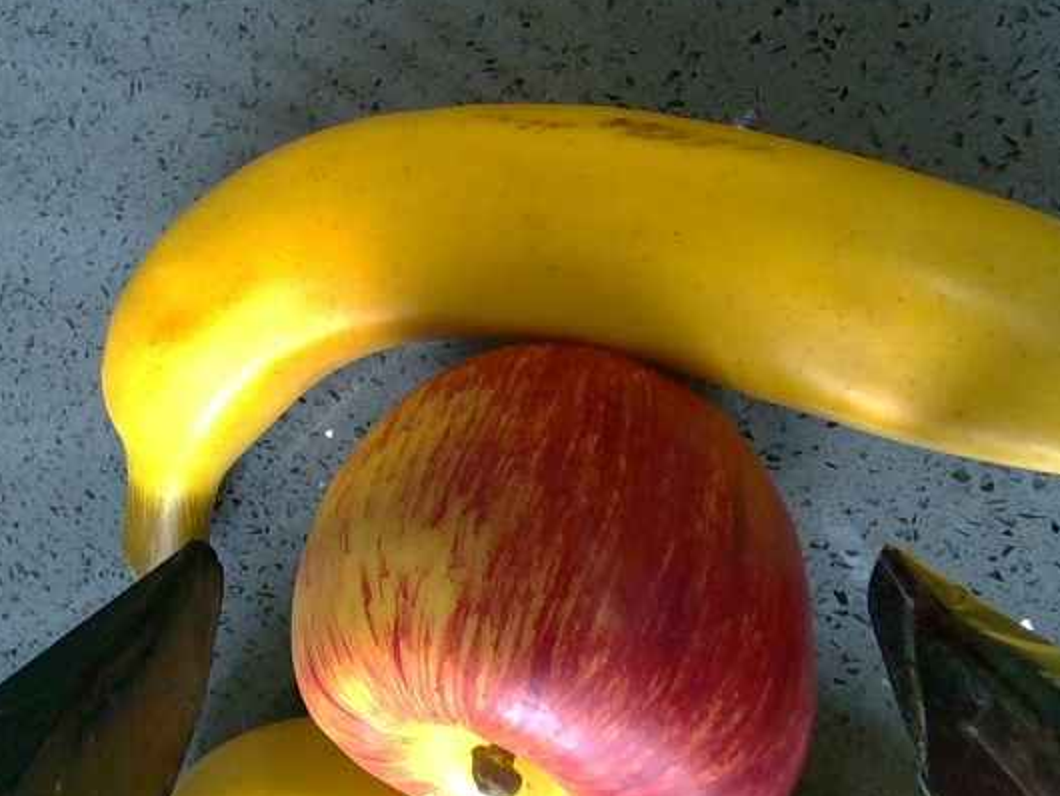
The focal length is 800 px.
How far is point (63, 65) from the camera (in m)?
0.193
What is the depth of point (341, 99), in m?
0.167
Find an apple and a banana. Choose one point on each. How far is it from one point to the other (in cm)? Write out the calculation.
Apple: at (553, 619), depth ~ 8.6 cm
Banana: at (913, 309), depth ~ 10.4 cm
Offset in the image plane ~ 6.1 cm
Depth offset = 10.4 - 8.6 = 1.8 cm
Straight-line distance = sqrt(offset in the image plane**2 + depth offset**2) = sqrt(6.1**2 + 1.8**2) = 6.4 cm
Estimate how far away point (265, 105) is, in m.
0.173
